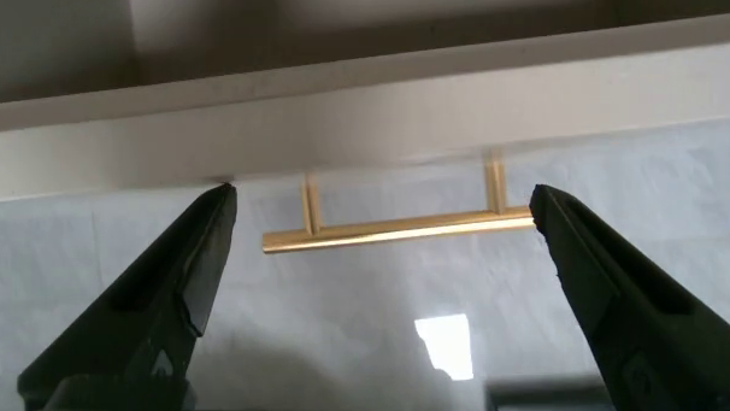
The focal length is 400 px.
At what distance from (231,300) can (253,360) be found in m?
0.116

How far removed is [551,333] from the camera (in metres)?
0.682

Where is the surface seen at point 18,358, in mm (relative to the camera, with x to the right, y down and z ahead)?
(-677, 299, 744)

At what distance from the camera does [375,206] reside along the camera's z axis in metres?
0.693

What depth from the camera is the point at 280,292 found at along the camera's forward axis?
71.2 centimetres

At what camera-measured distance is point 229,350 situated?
0.722 metres

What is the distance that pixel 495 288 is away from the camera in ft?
2.248

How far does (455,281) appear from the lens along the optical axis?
68.9cm

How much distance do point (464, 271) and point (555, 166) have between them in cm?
23.3

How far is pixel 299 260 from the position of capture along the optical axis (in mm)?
703

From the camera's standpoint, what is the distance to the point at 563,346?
67.9 cm

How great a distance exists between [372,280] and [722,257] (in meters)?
0.590

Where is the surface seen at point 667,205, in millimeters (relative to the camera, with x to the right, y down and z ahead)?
(514, 0, 672)

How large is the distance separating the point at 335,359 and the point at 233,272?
0.241 metres

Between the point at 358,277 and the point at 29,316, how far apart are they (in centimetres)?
64.9

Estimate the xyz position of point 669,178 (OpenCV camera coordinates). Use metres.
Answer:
(0.516, -0.045, 0.670)

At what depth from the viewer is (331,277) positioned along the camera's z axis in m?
0.701

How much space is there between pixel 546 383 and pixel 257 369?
507mm
